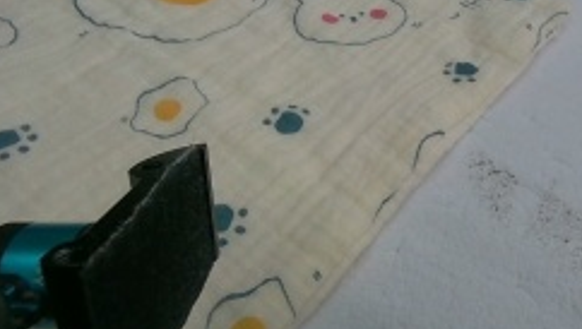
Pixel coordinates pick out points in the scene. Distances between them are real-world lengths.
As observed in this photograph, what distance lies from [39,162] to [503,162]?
0.528 feet

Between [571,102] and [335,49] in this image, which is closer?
[571,102]

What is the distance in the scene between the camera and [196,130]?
196 mm

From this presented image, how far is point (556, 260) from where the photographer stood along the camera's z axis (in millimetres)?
153

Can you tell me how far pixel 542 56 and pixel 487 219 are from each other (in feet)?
0.31

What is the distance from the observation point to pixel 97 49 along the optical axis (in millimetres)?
228

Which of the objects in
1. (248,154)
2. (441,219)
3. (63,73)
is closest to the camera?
(441,219)

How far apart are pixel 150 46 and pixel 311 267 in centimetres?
12.4

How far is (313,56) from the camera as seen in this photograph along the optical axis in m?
0.22

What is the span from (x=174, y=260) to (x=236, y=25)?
0.17 metres

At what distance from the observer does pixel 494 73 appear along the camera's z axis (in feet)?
0.68

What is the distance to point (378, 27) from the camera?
0.23 metres

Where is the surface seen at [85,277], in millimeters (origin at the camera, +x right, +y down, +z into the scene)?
(-24, 14, 67)

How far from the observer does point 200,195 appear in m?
0.10

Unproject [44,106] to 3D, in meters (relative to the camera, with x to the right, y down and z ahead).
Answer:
(-0.090, -0.022, 0.208)

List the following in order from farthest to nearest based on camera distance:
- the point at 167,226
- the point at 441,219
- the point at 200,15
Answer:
the point at 200,15
the point at 441,219
the point at 167,226

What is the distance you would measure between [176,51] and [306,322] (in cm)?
13.1

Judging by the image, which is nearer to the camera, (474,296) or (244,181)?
(474,296)

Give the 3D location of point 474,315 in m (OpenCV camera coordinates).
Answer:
(0.053, 0.044, 0.145)

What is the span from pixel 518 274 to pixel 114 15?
0.655ft

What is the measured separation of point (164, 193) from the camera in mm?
88

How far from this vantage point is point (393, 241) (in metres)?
0.16

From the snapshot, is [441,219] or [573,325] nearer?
[573,325]
